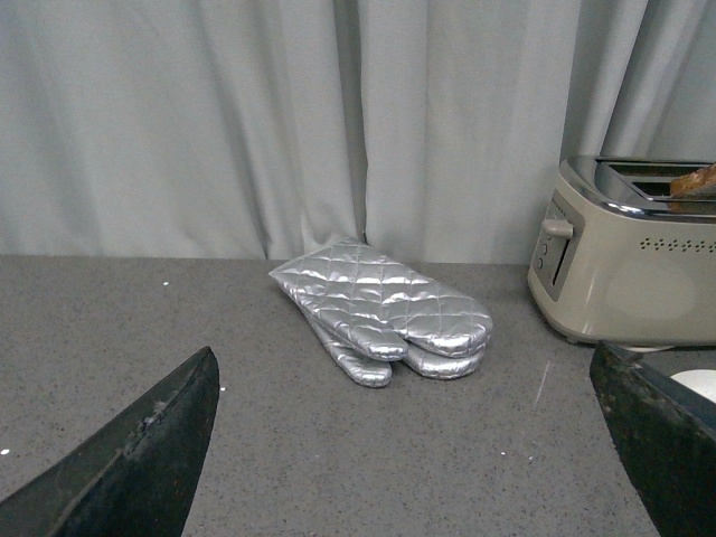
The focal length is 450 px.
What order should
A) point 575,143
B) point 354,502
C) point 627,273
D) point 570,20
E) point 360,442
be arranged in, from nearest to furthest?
point 354,502
point 360,442
point 627,273
point 570,20
point 575,143

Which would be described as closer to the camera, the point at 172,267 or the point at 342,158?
the point at 342,158

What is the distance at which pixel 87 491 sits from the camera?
0.197ft

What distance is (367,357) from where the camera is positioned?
0.48 metres

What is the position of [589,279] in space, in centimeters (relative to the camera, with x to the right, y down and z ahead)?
(25.1, 0.4, 48.1)

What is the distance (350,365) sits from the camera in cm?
47.9

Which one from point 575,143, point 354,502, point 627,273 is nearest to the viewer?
point 354,502

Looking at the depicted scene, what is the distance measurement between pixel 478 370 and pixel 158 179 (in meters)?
0.49

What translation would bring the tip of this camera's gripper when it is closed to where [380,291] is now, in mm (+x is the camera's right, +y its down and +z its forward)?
(19, 2, 464)

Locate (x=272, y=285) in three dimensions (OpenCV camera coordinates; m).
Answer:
(-0.119, 0.015, 0.627)

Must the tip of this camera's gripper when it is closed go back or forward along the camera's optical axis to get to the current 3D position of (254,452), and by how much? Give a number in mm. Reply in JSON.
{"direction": "forward", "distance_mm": 297}

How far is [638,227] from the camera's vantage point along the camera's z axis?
1.412 ft

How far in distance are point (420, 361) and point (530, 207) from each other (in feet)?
0.99

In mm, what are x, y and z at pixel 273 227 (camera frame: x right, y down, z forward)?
(-124, -70, 662)

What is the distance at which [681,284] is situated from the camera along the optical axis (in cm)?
46.4

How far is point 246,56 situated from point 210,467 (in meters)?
0.46

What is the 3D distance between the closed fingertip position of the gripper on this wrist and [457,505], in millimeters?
318

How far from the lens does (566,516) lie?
35.6cm

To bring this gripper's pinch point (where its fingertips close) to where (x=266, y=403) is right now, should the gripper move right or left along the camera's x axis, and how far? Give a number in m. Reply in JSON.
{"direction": "left", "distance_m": 0.102}

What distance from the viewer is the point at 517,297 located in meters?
0.62

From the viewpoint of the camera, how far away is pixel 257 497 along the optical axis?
0.36m

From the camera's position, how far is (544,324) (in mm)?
568

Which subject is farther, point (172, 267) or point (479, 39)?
point (172, 267)

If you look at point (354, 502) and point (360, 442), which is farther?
point (360, 442)

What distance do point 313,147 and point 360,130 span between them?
0.07m

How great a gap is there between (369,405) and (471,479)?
0.12 meters

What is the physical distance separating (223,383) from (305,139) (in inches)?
12.44
